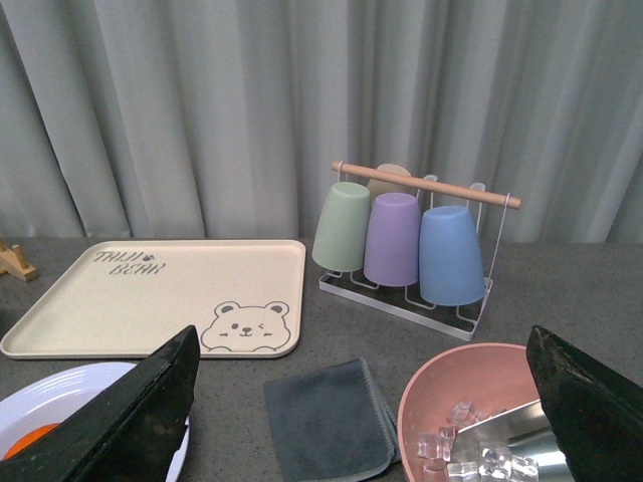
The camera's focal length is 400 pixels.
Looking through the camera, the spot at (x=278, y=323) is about 547 millimetres away.
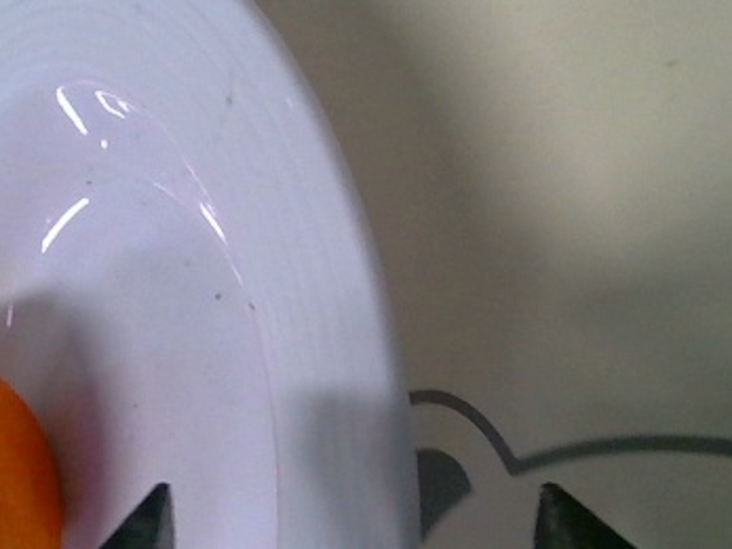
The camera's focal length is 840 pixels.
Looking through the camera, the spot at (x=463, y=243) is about 145 millimetres away.
